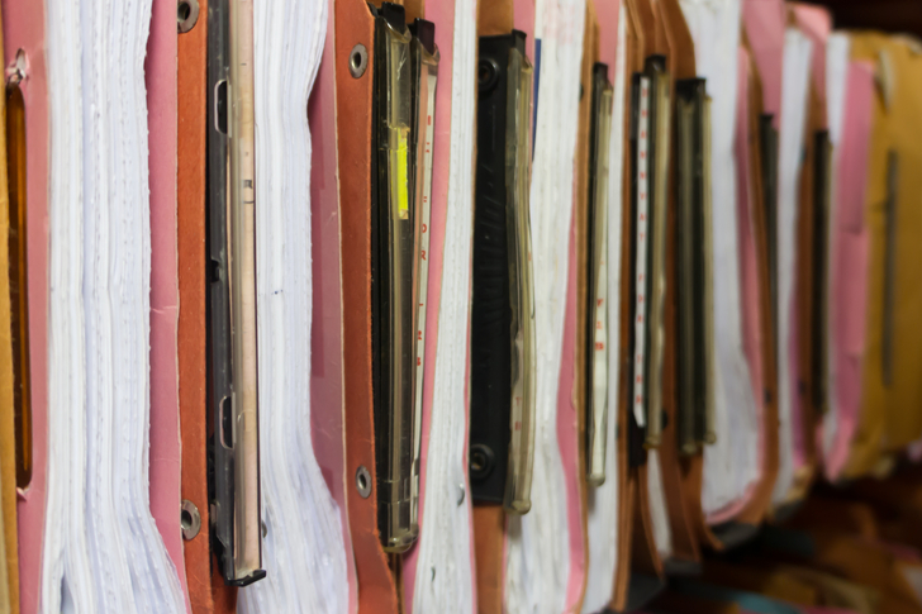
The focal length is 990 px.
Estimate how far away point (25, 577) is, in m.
0.254
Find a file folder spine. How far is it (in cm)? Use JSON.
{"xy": [233, 267], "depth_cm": 27.3}
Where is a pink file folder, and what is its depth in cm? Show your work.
Position in the image: (850, 260)
Edges: (835, 480), (858, 62)
Span in pixels = √((858 - 835)² + (480 - 62)²) = 419 px
Physical span ≈ 24.6 cm
Depth = focal length · physical span / span in pixels = 990 · 24.6 / 419 = 58.1 cm
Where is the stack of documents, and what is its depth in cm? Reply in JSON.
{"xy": [550, 308], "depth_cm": 37.5}
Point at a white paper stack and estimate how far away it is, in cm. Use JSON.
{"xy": [450, 381], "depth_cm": 34.2}
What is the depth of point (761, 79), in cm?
50.0
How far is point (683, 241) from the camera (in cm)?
43.8
